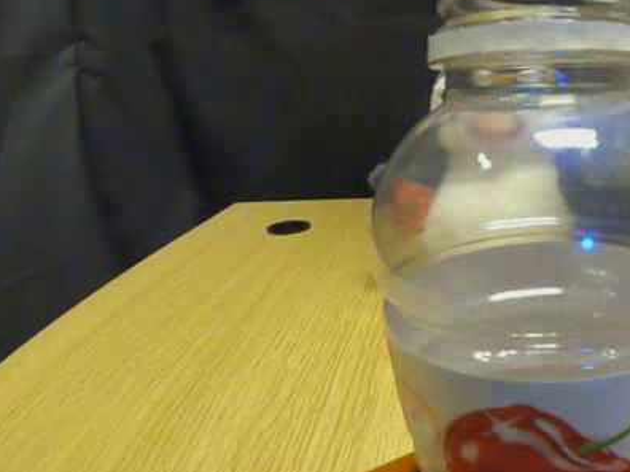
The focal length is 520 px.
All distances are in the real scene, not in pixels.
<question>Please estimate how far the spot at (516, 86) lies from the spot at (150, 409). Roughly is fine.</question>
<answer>approx. 0.31 m</answer>
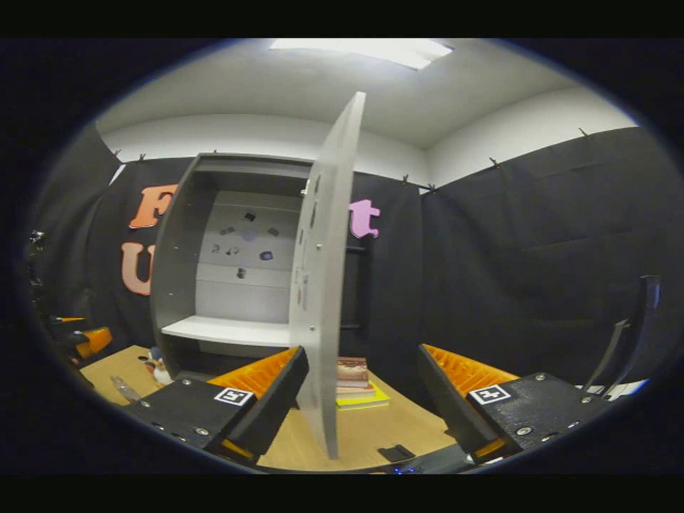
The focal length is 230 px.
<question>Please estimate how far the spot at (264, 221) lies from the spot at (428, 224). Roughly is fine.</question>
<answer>approx. 0.90 m</answer>
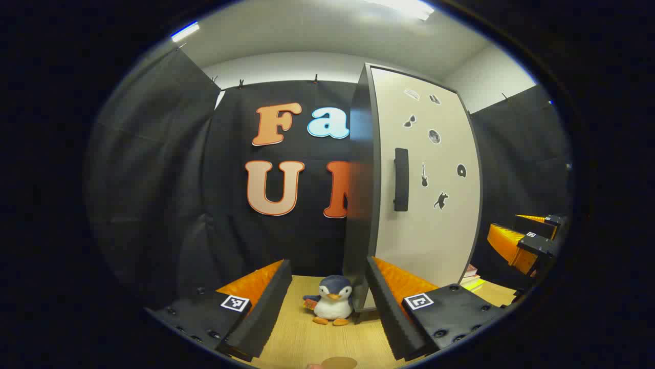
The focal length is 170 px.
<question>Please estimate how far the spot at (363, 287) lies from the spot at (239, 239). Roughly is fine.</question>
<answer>approx. 0.75 m</answer>
